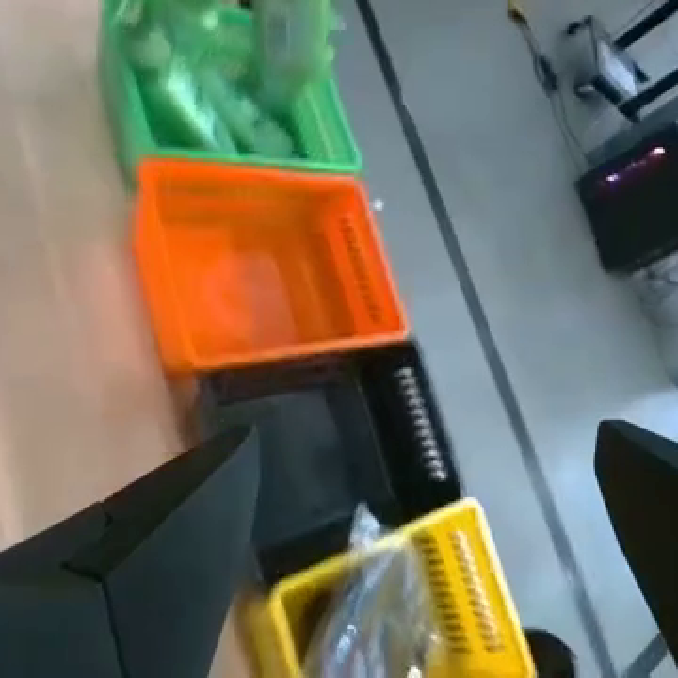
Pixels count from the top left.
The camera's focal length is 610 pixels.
In the image, the sideways direction toward the green bin at (317, 123) for the gripper is left.
Side of the gripper the orange bin at (258, 243) is on (as seen in the image): left
For the orange bin at (258, 243) versus the green bin at (317, 123) in the camera frame, the vertical direction is down.
